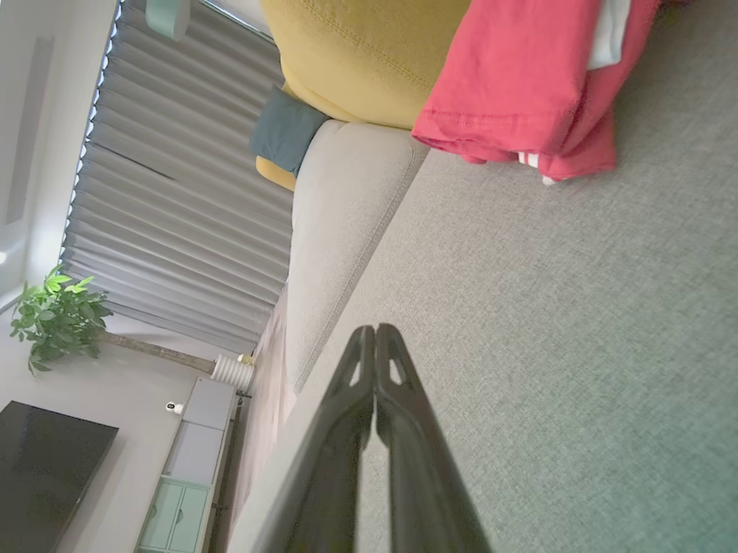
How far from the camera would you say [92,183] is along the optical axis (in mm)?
3427

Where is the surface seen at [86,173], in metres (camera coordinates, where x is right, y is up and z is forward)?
(-2.497, 0.907, 3.392)

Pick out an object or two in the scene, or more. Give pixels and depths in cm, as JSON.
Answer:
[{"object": "garment", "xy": [518, 84], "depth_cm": 18.5}, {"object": "leafy plant", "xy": [61, 314], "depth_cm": 292.1}, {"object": "dark screen", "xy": [2, 476], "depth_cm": 199.1}]

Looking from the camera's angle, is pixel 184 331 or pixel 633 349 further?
pixel 184 331

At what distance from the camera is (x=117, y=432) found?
2.56 m

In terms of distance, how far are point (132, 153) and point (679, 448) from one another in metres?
4.09

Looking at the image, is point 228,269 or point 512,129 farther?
point 228,269

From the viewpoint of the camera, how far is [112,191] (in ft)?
11.41

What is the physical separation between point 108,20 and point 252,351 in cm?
318.4

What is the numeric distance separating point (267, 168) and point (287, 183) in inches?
6.62

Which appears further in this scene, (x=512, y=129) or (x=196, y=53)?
(x=196, y=53)

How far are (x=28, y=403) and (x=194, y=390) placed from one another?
1073 mm

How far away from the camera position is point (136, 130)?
3335 millimetres

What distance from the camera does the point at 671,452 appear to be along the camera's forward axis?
0.362 feet

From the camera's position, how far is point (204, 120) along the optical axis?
3.39 meters

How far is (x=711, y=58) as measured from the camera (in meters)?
0.15

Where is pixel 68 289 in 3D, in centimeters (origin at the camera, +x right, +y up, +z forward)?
(-247.9, -10.4, 309.9)

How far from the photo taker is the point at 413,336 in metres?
0.26
